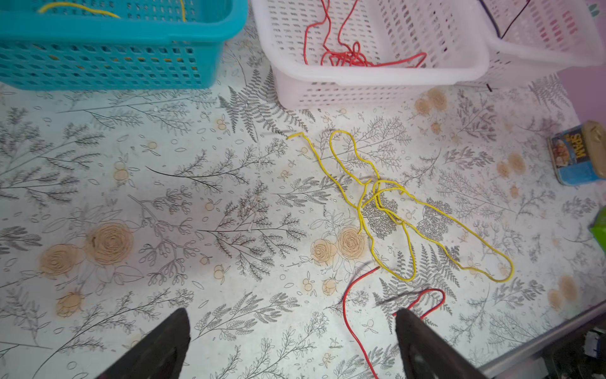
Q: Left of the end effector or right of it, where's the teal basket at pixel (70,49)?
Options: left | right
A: left
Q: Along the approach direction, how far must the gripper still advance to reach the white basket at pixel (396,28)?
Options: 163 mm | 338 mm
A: 338 mm
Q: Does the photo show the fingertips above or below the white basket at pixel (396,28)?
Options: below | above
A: below
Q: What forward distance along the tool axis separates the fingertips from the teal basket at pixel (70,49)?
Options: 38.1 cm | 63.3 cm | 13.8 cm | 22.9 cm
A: 13.8 cm
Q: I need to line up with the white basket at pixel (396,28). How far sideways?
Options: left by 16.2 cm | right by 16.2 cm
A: right by 16.2 cm
